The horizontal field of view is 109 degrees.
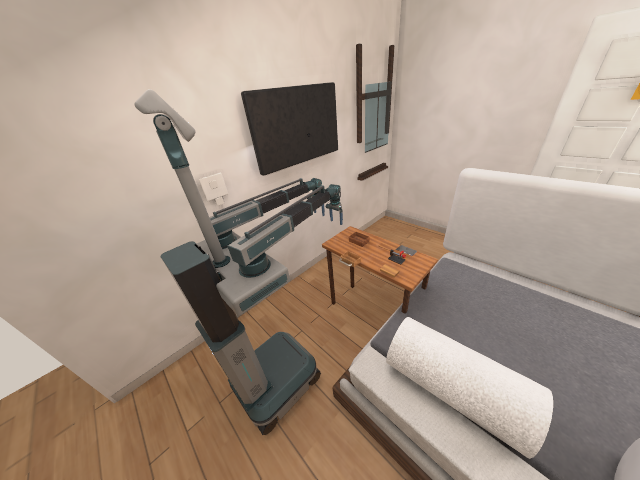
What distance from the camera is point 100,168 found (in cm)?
133.9

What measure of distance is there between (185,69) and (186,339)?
2.118m

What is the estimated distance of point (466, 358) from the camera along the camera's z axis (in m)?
1.114

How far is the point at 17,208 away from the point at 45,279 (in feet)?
1.383

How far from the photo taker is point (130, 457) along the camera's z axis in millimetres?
1543

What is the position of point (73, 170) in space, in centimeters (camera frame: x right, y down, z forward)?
(-135.5, -38.2, 126.7)

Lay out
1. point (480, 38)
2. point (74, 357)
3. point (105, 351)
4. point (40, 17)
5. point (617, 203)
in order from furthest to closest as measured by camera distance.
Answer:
point (480, 38) → point (105, 351) → point (74, 357) → point (617, 203) → point (40, 17)

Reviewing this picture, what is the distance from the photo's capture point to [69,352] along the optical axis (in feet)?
5.009

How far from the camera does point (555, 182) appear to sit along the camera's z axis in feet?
5.219

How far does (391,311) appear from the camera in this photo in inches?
91.16

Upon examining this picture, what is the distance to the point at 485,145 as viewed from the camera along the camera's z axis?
8.553ft

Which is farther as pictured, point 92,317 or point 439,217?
point 439,217

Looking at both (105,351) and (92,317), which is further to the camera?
(105,351)

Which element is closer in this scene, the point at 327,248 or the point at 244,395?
the point at 244,395

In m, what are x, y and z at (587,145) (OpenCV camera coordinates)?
(2.247, -0.794, 1.938)

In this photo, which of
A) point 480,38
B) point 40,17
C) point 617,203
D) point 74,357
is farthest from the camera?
point 480,38

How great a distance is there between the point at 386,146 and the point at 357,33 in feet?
4.510

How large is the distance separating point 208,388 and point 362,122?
10.232 feet

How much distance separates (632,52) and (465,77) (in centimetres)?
114.6

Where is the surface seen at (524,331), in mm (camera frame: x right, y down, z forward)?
(1338, 599, 1509)

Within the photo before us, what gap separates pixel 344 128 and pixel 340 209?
4.945ft

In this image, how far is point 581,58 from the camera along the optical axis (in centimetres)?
177.6

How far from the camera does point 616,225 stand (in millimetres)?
1459
